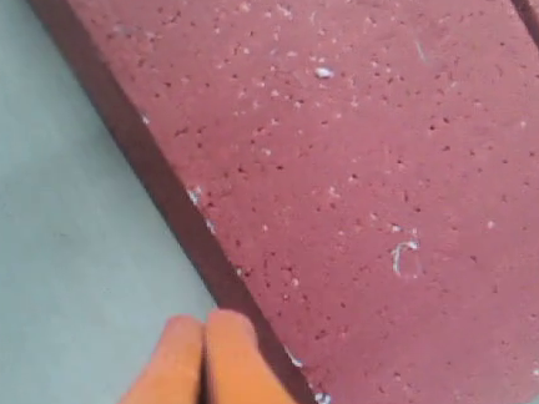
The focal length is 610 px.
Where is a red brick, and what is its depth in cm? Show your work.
Pixel: (403, 201)
Edges: (173, 226), (515, 11)
Span in pixels = sqrt((515 - 173)^2 + (226 - 11)^2) = 404 px
Real span ≈ 12.4 cm
Distance = focal length * real span / span in pixels = 610 * 12.4 / 404 = 18.7 cm
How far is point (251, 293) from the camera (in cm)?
16.3
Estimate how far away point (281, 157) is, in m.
0.168
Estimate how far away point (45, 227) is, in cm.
19.7
